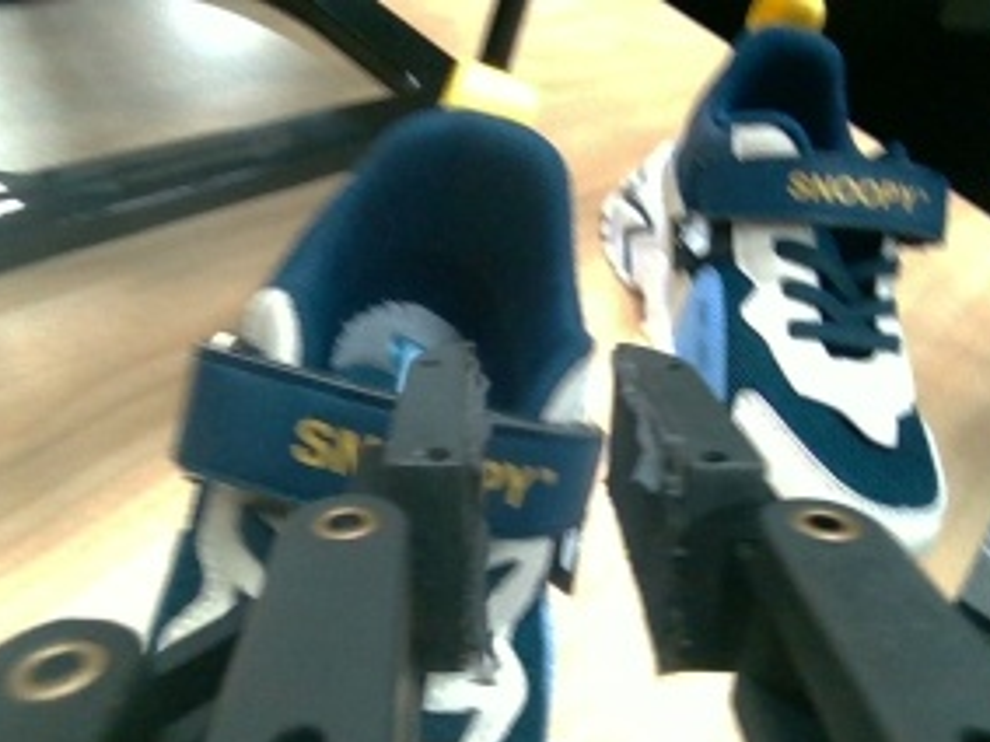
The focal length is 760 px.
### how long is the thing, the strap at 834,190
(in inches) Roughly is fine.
About 3 inches.

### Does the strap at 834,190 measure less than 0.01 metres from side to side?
No.

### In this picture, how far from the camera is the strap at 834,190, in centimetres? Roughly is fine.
About 23 centimetres.

